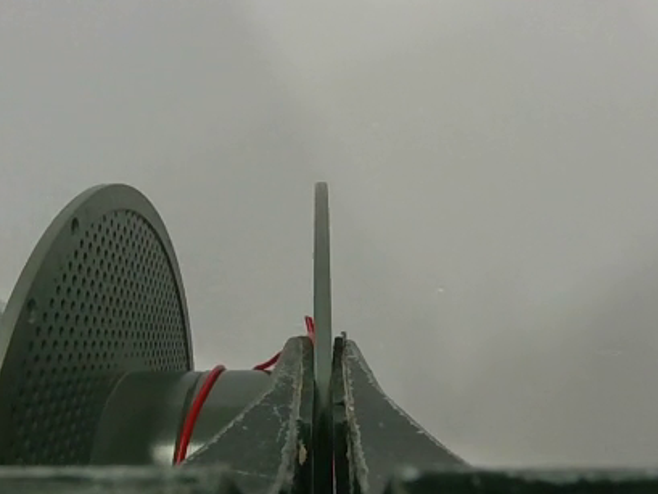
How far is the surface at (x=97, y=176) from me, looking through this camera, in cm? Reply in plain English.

From where the picture was taken, the surface at (x=97, y=176) is about 70.7 centimetres away.

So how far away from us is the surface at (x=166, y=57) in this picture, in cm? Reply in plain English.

The range from the camera to the surface at (x=166, y=57) is 61.8 centimetres.

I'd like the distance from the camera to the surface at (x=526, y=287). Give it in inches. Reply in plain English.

The surface at (x=526, y=287) appears at a camera distance of 23.5 inches.

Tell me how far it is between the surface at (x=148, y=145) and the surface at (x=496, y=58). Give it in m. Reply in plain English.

The surface at (x=496, y=58) lies at a distance from the surface at (x=148, y=145) of about 0.361 metres.

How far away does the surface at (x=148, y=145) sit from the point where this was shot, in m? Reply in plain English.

The surface at (x=148, y=145) appears at a camera distance of 0.669 metres.

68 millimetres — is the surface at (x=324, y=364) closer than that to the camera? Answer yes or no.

no

